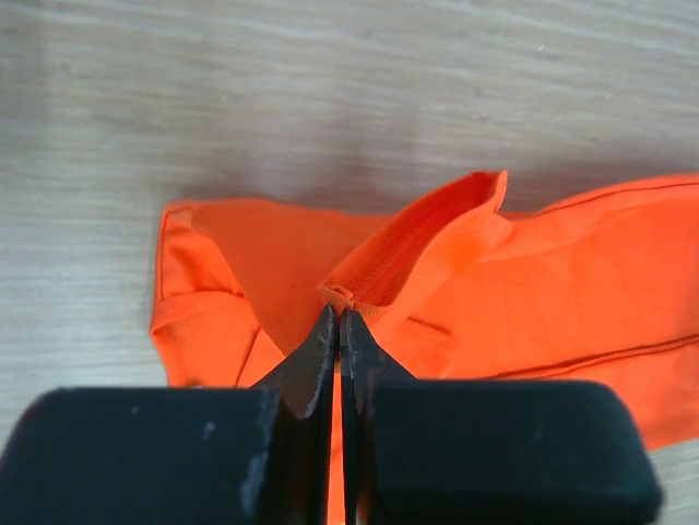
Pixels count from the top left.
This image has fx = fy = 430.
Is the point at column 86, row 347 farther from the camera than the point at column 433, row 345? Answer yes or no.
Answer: no
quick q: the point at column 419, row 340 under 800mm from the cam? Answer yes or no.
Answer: yes
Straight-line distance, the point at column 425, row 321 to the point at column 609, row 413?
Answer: I get 311mm.
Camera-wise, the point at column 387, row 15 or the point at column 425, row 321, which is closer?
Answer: The point at column 387, row 15 is closer to the camera.
